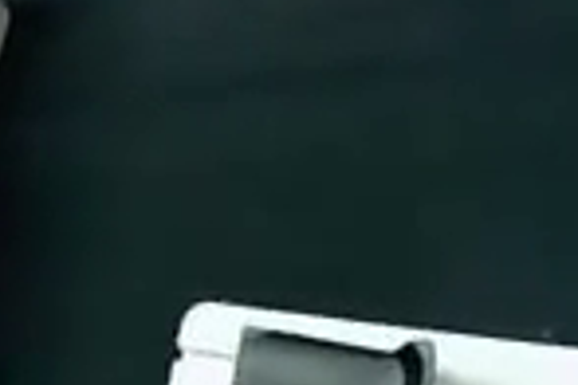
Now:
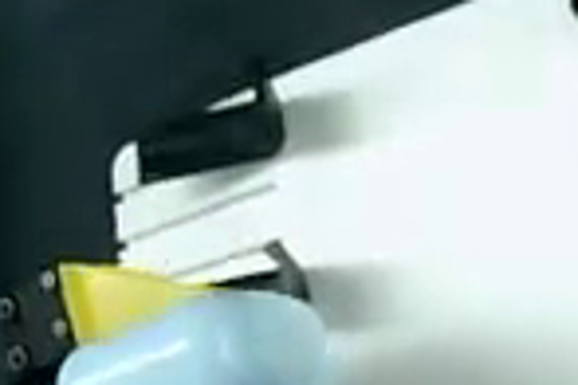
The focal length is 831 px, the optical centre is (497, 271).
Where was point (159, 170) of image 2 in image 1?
[264, 380]
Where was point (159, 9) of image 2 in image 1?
[293, 157]
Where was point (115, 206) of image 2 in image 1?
[176, 359]
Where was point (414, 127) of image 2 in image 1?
out of view
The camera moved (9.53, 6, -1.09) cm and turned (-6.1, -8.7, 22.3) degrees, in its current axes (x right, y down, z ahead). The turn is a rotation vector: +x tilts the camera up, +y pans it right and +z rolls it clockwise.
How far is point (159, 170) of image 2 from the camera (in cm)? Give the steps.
Match in image 1: (264, 380)
Lens distortion: too large to triangulate
Estimated depth ≈ 26.8 cm
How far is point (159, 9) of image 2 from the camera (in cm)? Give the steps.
Match in image 1: (293, 157)
Lens distortion: too large to triangulate
Estimated depth ≈ 32.0 cm
